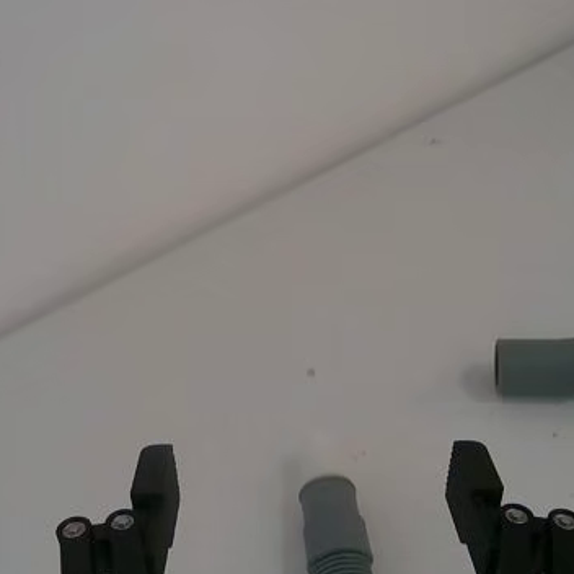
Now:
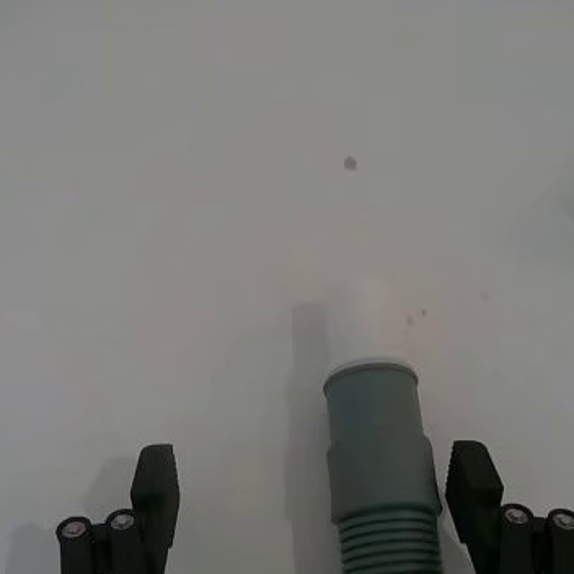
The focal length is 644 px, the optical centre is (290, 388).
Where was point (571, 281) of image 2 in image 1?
[453, 424]
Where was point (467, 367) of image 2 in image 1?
[388, 482]
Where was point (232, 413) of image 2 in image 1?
[243, 524]
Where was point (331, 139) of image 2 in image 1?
[295, 363]
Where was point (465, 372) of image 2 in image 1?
[387, 485]
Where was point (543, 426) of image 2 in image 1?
[440, 510]
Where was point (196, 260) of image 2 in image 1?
[216, 441]
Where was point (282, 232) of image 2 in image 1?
[268, 419]
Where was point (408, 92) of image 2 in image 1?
[342, 329]
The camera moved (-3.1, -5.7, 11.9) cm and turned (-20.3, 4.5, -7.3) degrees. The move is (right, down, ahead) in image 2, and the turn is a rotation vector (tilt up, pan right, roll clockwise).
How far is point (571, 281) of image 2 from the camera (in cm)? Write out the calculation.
Same point in image 1: (453, 424)
Lens distortion: small
Without the rotation = (453, 424) rotated by (20.3, -4.5, 7.3) degrees = (414, 210)
Shift in x = 414 - 571 = -157 px
Pixels from centre = 414 - 290 = 124 px
Depth = (focal length * move right - pixels from centre * move ahead) / shift = (644 * (-3.1) - 124 * 11.9) / (-157) = (-1996.4 - 1475.6) / (-157) = -3472 / (-157) = 22.1 cm
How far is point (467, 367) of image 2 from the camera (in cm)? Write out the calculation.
Same point in image 1: (388, 482)
Lens distortion: small
Without the rotation = (388, 482) rotated by (20.3, -4.5, 7.3) degrees = (339, 260)
Shift in x = 339 - 467 = -128 px
Pixels from centre = 339 - 290 = 49 px
Depth = (focal length * move right - pixels from centre * move ahead) / shift = (644 * (-3.1) - 49 * 11.9) / (-128) = (-1996.4 - 583.1) / (-128) = -2579.5 / (-128) = 20.2 cm
